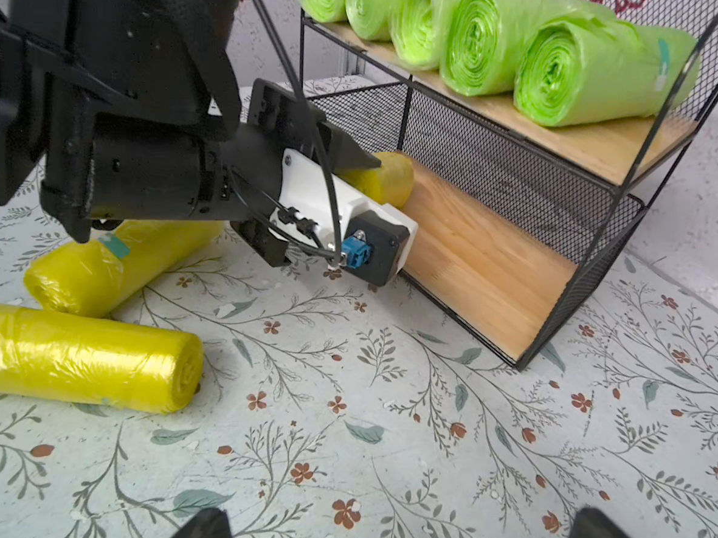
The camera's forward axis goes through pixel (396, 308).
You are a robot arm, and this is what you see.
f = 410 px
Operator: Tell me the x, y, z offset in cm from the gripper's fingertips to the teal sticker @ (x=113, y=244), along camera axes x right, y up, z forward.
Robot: -20.3, 8.9, 19.5
